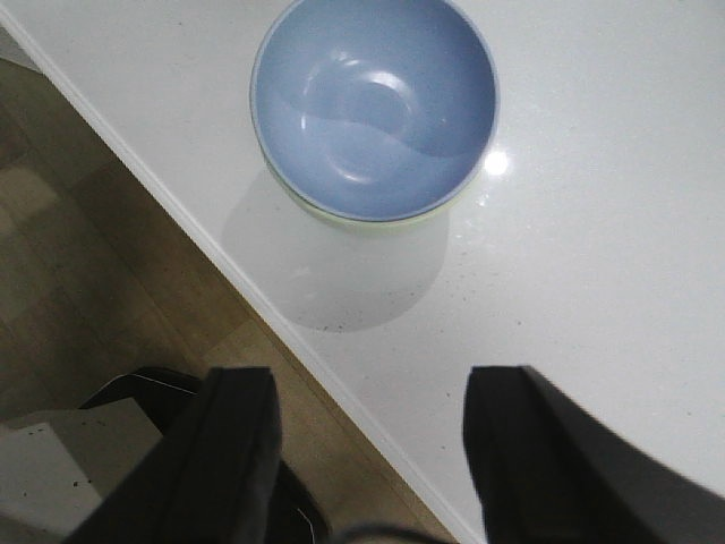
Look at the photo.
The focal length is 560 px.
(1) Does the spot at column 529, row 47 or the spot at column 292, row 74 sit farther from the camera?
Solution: spot at column 529, row 47
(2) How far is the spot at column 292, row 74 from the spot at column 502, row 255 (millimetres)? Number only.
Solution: 170
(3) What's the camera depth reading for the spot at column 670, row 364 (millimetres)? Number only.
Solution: 331
